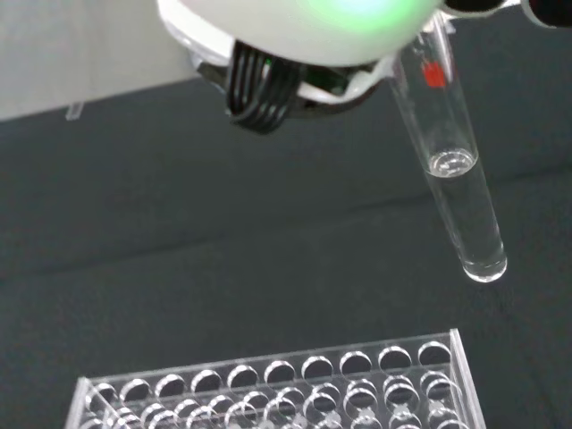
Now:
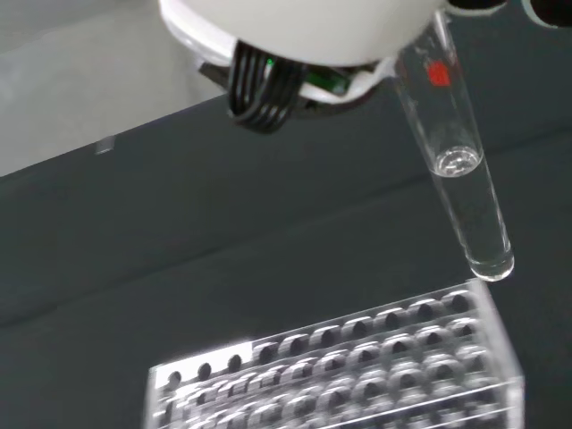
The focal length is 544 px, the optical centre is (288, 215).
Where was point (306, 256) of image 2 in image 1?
[273, 267]
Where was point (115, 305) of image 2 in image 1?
[57, 292]
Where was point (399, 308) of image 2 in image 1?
[367, 352]
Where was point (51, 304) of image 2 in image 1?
out of view
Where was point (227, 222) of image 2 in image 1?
[194, 216]
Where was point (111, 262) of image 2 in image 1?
[60, 242]
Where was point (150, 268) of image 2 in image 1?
[102, 256]
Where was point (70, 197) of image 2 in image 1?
[28, 162]
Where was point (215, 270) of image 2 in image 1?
[173, 269]
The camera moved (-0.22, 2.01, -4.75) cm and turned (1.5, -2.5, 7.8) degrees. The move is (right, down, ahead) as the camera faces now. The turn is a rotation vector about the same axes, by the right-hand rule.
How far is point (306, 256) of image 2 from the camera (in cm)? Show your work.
Same point in image 1: (273, 267)
Lens distortion: small
Corrected for the turn = (273, 267) rotated by (-1.5, 2.5, -7.8) degrees = (305, 281)
Disparity in y = 281 − 256 = 25 px
Pixels from centre = 281 − 215 = 66 px
Depth = (focal length × move down − pixels from centre × move ahead) ÷ disparity = (544 × 2.01 − 66 × (-4.75)) ÷ 25 = (1093.44 − (-313.5)) ÷ 25 = 1406.94 ÷ 25 = 56.3 cm
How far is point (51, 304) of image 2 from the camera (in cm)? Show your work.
Same point in image 1: out of view, so can't triangulate
Depth by eye ≈ 61.7 cm
